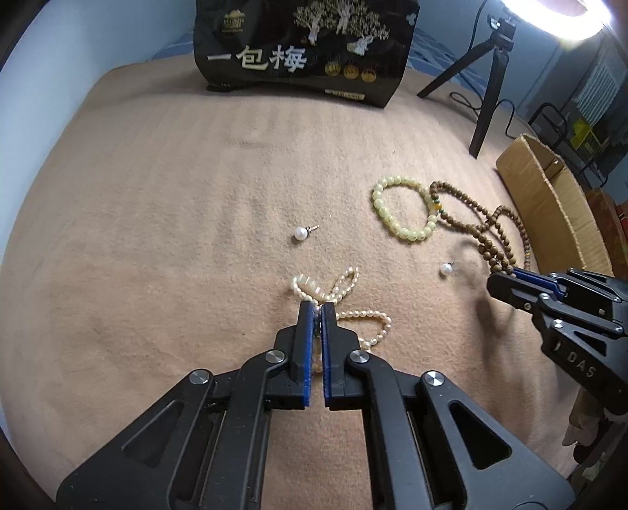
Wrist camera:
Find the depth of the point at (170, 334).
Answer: I'd estimate 11.9 cm.
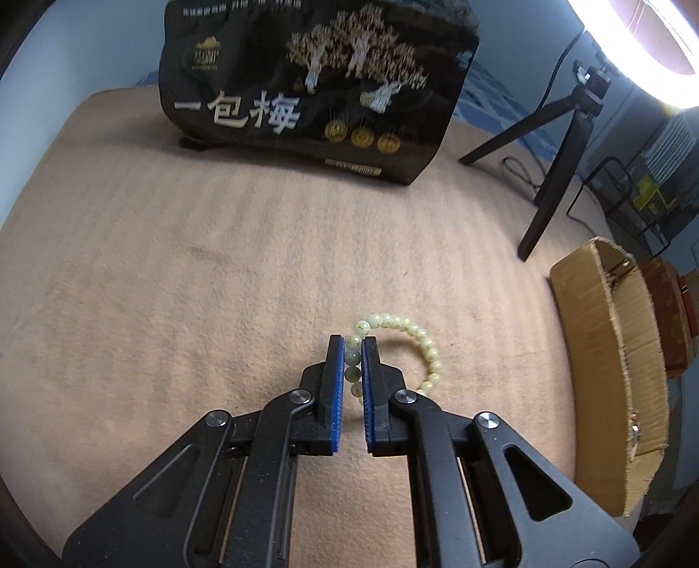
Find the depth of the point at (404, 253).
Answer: I'd estimate 18.6 cm.
